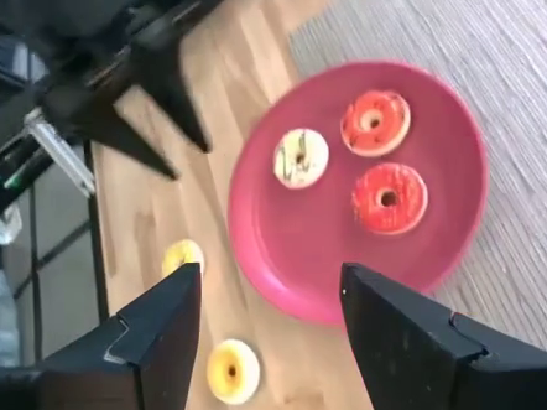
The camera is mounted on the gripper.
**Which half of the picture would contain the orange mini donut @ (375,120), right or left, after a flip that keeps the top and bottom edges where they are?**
Left

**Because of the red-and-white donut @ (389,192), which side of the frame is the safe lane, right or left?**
Left

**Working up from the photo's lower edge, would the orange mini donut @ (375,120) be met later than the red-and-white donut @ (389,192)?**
Yes

